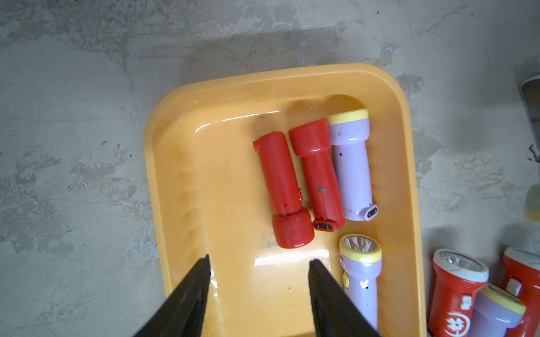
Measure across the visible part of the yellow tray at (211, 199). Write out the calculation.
Actual span ≈ 25.1 cm
Edge pixels: (154, 219), (417, 197)
Span in pixels = √((417 − 154)² + (219 − 197)²) = 264 px
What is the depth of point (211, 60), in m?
0.230
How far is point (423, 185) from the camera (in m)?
0.252
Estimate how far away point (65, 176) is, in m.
0.233
